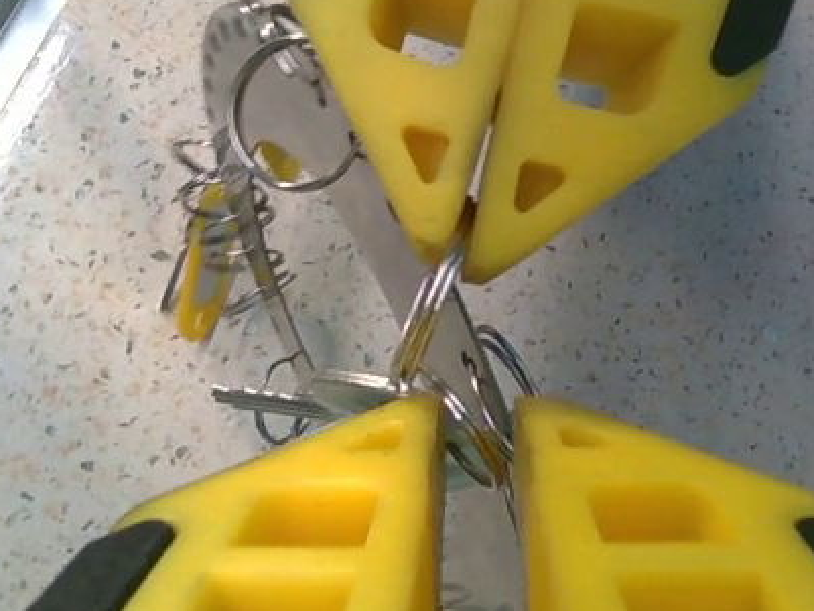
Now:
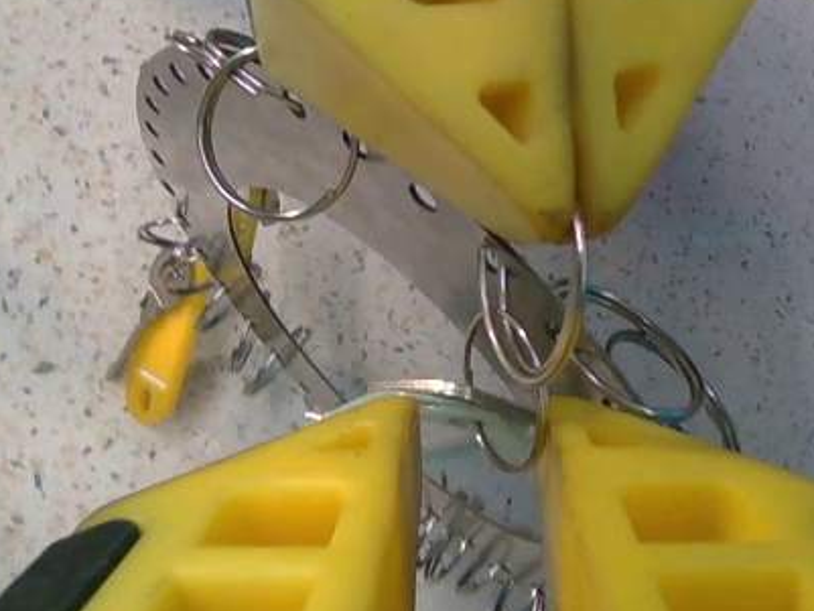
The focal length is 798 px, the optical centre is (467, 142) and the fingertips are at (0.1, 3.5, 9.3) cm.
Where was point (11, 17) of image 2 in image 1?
out of view
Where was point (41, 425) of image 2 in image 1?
[145, 302]
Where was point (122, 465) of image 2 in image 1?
[198, 359]
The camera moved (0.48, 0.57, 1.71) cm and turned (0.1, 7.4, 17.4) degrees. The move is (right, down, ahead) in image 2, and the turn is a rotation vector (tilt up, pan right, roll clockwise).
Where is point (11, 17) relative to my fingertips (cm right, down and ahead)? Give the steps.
In image 1: out of view, so can't triangulate
Estimated depth ≈ 25.9 cm
Right of the camera ≈ -15.0 cm
Down from the camera ≈ -4.1 cm
From the fingertips = (right, down, depth) - fingertips = (-15.0, -4.1, 25.9) - (0.1, 3.5, 9.3) = (-15.1, -7.6, 16.6) cm
Between the fingers? no
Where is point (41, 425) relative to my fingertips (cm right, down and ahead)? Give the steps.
In image 1: (145, 302)
Lens distortion: small
Without the rotation = (145, 302) rotated by (-0.1, -7.4, -17.4) degrees = (88, 423)
Disparity in x = 88 - 41 = 47 px
Pixels from centre = 88 - 467 = -379 px
Depth = (focal length × move right - pixels from centre × move ahead) / disparity = (798 × 0.48 - (-379) × 1.71) / 47 = (383.04 - (-648.09)) / 47 = 1031.13 / 47 = 21.9 cm
Right of the camera ≈ -11.9 cm
Down from the camera ≈ 7.9 cm
From the fingertips = (right, down, depth) - fingertips = (-11.9, 7.9, 21.9) - (0.1, 3.5, 9.3) = (-12.0, 4.4, 12.6) cm
Between the fingers? no
